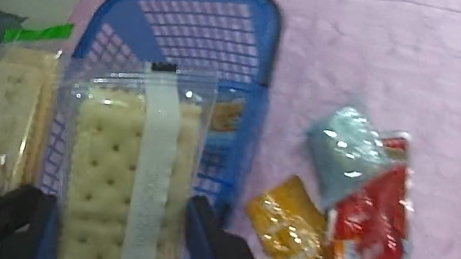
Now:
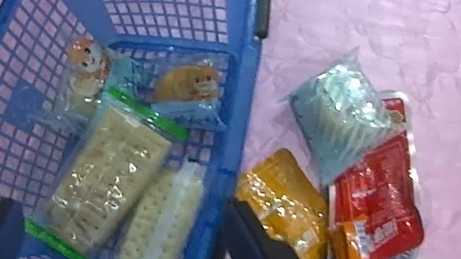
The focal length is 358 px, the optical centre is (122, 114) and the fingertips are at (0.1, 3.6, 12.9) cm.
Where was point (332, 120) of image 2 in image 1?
[336, 154]
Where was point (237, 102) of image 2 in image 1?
[249, 138]
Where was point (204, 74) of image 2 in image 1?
[237, 111]
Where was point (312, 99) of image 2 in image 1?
[322, 136]
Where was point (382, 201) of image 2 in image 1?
[373, 225]
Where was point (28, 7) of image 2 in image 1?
[98, 50]
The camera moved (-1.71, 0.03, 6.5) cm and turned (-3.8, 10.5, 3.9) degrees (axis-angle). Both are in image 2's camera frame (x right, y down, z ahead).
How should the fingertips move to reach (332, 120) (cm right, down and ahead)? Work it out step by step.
Match in image 1: (336, 154)
Lens distortion: too large to triangulate
Depth by eye ≈ 20.9 cm
Right of the camera ≈ 13.9 cm
Down from the camera ≈ 0.4 cm
From the fingertips = (right, down, depth) - fingertips = (13.9, 0.4, 20.9) - (0.1, 3.6, 12.9) = (13.8, -3.2, 8.0) cm
Would the fingertips close on that exact spot? no
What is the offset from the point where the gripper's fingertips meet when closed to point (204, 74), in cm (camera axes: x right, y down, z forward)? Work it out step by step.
Match in image 1: (237, 111)
Lens distortion: too large to triangulate
Depth by eye ≈ 24.9 cm
Right of the camera = (x - centre x) × depth / focal length = (204 - 122) × 24.9 / 358 = 5.7 cm
Down from the camera = (y - centre y) × depth / focal length = (74 - 114) × 24.9 / 358 = -2.8 cm
From the fingertips = (right, down, depth) - fingertips = (5.7, -2.8, 24.9) - (0.1, 3.6, 12.9) = (5.6, -6.4, 12.0) cm
Would the fingertips close on that exact spot? no
